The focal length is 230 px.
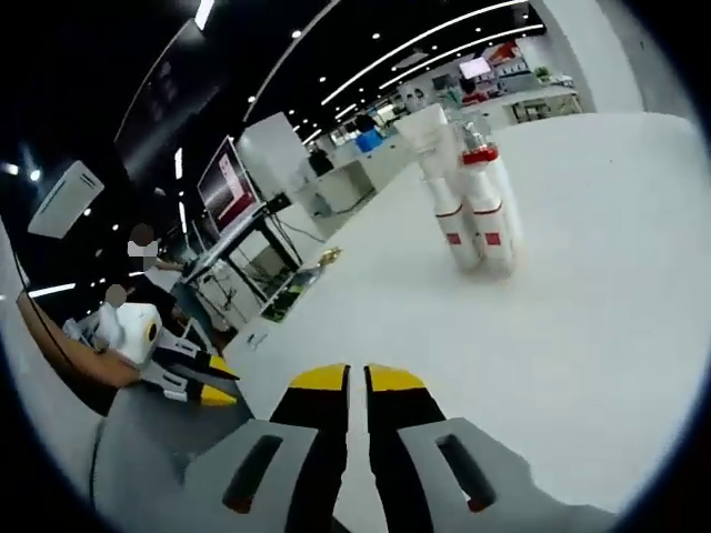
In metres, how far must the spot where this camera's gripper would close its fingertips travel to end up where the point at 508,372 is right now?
0.117

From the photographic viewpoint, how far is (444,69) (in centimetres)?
383.3

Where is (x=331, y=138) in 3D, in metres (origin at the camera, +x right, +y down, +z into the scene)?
(-0.595, -2.860, 4.850)

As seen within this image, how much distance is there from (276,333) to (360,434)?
271 millimetres

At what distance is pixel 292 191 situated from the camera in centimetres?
425.9

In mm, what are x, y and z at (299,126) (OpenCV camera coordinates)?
(-1351, -3180, 4694)

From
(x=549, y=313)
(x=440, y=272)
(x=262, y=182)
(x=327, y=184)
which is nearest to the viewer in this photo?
(x=549, y=313)

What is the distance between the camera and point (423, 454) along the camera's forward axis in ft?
0.149

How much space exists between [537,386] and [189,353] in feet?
1.248

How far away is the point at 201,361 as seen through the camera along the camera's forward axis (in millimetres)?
243

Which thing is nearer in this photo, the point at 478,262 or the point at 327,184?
the point at 478,262

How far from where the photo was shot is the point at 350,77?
416.1cm

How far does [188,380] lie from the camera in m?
0.214

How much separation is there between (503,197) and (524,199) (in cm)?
18.3

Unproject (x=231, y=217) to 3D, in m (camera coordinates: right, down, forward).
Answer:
(-0.421, -0.153, 0.698)

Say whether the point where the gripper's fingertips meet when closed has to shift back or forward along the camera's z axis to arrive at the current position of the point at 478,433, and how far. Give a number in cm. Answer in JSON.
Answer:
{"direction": "back", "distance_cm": 7.7}

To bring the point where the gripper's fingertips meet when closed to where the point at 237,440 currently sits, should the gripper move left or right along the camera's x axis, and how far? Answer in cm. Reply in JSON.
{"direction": "left", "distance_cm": 4.6}

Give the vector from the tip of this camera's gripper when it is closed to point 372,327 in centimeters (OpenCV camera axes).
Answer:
(0.8, 2.5, 15.8)

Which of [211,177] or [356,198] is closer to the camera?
[211,177]

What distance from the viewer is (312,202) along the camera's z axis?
432.4 cm

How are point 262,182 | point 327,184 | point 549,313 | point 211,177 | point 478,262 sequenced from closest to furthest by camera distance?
point 549,313, point 478,262, point 211,177, point 327,184, point 262,182

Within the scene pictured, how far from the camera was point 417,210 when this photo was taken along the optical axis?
505 millimetres

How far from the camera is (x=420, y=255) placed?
0.354m

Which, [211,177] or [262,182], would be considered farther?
[262,182]

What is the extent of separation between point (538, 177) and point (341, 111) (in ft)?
18.968

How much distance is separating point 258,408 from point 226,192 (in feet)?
2.136

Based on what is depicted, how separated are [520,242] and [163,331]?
472 mm
